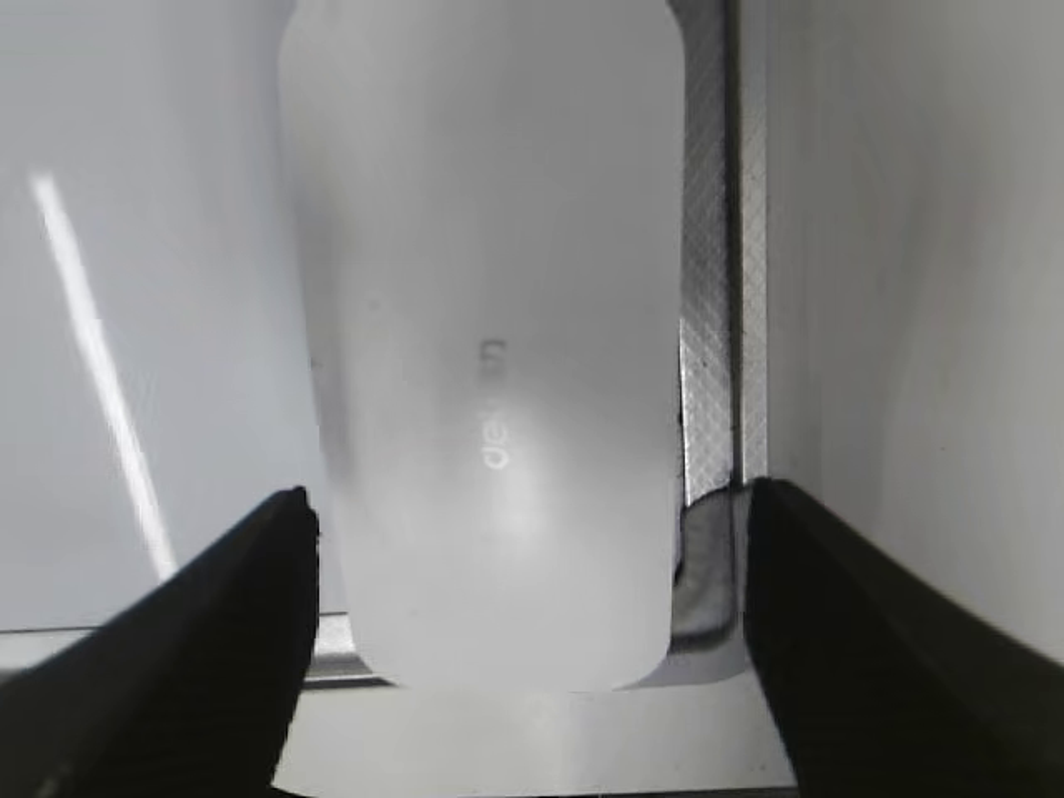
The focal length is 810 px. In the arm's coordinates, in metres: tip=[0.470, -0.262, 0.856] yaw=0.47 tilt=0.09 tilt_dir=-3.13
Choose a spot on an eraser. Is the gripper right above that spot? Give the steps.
Eraser: at (482, 333)
Where the gripper would land: (535, 465)
Offset right in the image ≈ -0.009 m
Offset up in the image ≈ 0.024 m
Image right, in the arm's axes = (cos(yaw), sin(yaw)) = (cos(0.47), sin(0.47)) = (0.892, 0.453)
Image up, in the arm's axes = (-sin(yaw), cos(yaw)) = (-0.453, 0.892)
Move = offset right · image right + offset up · image up = -0.009 · (0.892, 0.453) + 0.024 · (-0.453, 0.892) = (-0.019, 0.017) m
New position = tip + move = (0.470, -0.262) + (-0.019, 0.017) = (0.451, -0.245) m
Distance to move = √((-0.019)² + 0.017²) = 0.025 m
Lined up (within 0.02 m)? 0.025 ≥ 0.02, so no
